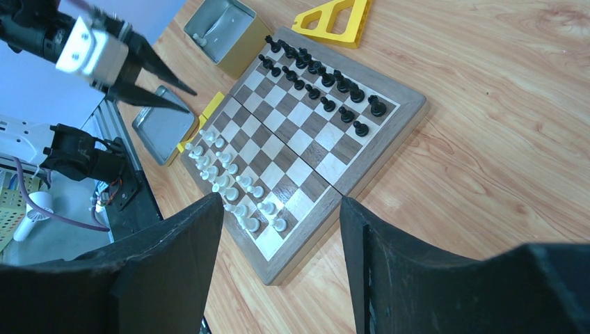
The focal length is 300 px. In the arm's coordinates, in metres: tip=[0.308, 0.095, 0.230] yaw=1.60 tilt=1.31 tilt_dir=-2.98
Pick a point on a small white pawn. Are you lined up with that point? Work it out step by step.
Small white pawn: at (277, 223)
Going straight down, the gripper lands at: (382, 250)
Offset right in the image ≈ -0.115 m
Offset up in the image ≈ 0.036 m
Image right, in the arm's axes = (cos(yaw), sin(yaw)) = (cos(1.60), sin(1.60)) = (-0.029, 1.000)
Image up, in the arm's axes = (-sin(yaw), cos(yaw)) = (-1.000, -0.029)
Move = offset right × image right + offset up × image up = -0.115 × (-0.029, 1.000) + 0.036 × (-1.000, -0.029) = (-0.033, -0.116) m
New position = tip + move = (0.308, 0.095) + (-0.033, -0.116) = (0.275, -0.021) m
Distance to move = √((-0.033)² + (-0.116)²) = 0.121 m
Lined up (within 0.02 m)? 0.121 ≥ 0.02, so no
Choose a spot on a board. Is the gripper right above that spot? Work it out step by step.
Board: at (343, 156)
Going straight down, the gripper lands at: (382, 250)
Offset right in the image ≈ -0.027 m
Offset up in the image ≈ 0.107 m
Image right, in the arm's axes = (cos(yaw), sin(yaw)) = (cos(1.60), sin(1.60)) = (-0.029, 1.000)
Image up, in the arm's axes = (-sin(yaw), cos(yaw)) = (-1.000, -0.029)
Move = offset right × image right + offset up × image up = -0.027 × (-0.029, 1.000) + 0.107 × (-1.000, -0.029) = (-0.106, -0.030) m
New position = tip + move = (0.308, 0.095) + (-0.106, -0.030) = (0.202, 0.065) m
Distance to move = √((-0.106)² + (-0.030)²) = 0.110 m
Lined up (within 0.02 m)? 0.110 ≥ 0.02, so no
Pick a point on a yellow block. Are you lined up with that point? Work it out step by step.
Yellow block: at (324, 13)
Going straight down, the gripper lands at: (382, 250)
Offset right in the image ≈ -0.039 m
Offset up in the image ≈ 0.360 m
Image right, in the arm's axes = (cos(yaw), sin(yaw)) = (cos(1.60), sin(1.60)) = (-0.029, 1.000)
Image up, in the arm's axes = (-sin(yaw), cos(yaw)) = (-1.000, -0.029)
Move = offset right × image right + offset up × image up = -0.039 × (-0.029, 1.000) + 0.360 × (-1.000, -0.029) = (-0.359, -0.049) m
New position = tip + move = (0.308, 0.095) + (-0.359, -0.049) = (-0.051, 0.046) m
Distance to move = √((-0.359)² + (-0.049)²) = 0.362 m
Lined up (within 0.02 m)? 0.362 ≥ 0.02, so no
